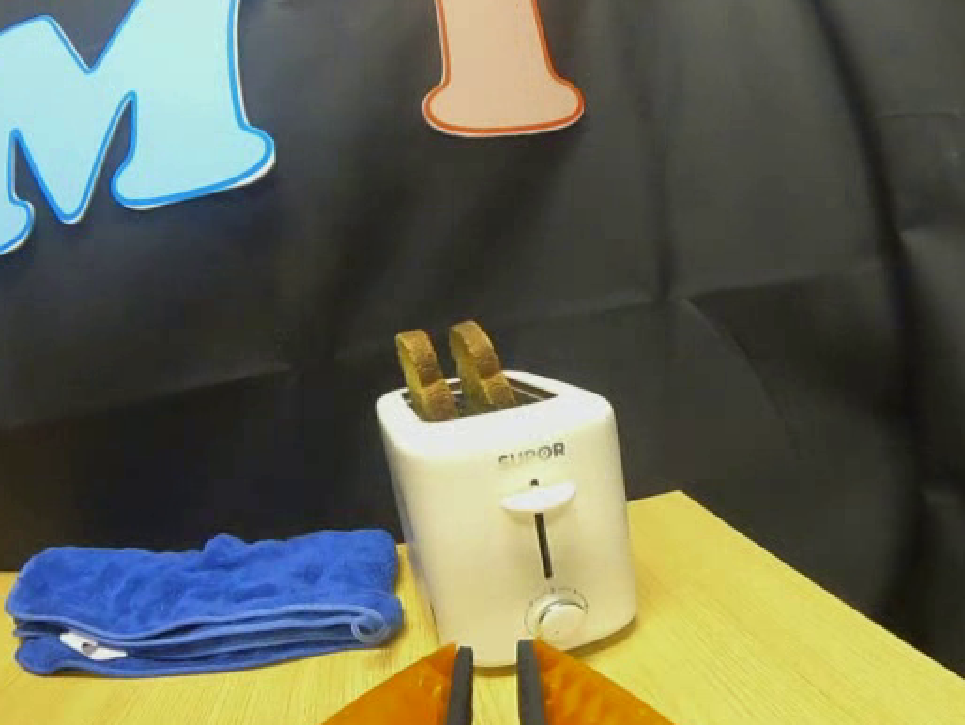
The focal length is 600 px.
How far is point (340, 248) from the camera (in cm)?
48.1
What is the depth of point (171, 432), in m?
0.468
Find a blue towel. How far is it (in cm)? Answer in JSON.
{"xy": [237, 605], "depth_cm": 36.5}
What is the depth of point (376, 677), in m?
0.320
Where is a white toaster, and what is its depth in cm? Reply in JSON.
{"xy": [505, 474], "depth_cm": 29.4}
